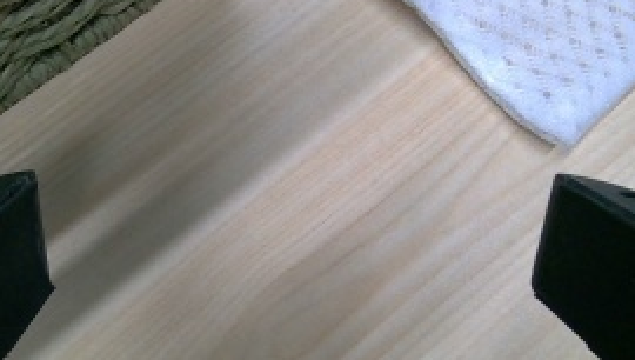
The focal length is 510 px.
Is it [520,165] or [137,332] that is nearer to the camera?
[137,332]

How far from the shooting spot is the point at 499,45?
0.159 meters

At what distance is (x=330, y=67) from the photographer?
15.1 centimetres

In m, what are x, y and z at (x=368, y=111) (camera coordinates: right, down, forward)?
(0.014, -0.020, 0.150)

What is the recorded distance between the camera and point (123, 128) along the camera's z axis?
137 mm

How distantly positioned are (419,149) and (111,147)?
0.284ft

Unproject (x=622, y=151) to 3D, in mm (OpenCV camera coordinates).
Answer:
(89, -8, 162)

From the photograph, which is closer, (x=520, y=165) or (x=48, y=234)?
(x=48, y=234)

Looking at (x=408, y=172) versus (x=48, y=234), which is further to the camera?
(x=408, y=172)

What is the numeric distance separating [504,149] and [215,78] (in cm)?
8.6

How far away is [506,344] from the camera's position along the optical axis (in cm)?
14.3

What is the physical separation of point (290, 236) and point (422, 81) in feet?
0.198

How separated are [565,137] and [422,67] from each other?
0.152 ft

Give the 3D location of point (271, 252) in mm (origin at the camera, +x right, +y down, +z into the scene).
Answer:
(-13, 20, 137)

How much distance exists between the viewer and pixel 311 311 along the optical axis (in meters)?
0.136

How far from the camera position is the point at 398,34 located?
0.515 ft

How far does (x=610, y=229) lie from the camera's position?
81mm

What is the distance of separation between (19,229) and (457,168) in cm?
11.5

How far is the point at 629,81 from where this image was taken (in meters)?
0.166

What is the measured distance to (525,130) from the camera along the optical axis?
158mm

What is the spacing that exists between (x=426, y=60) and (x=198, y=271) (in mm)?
91
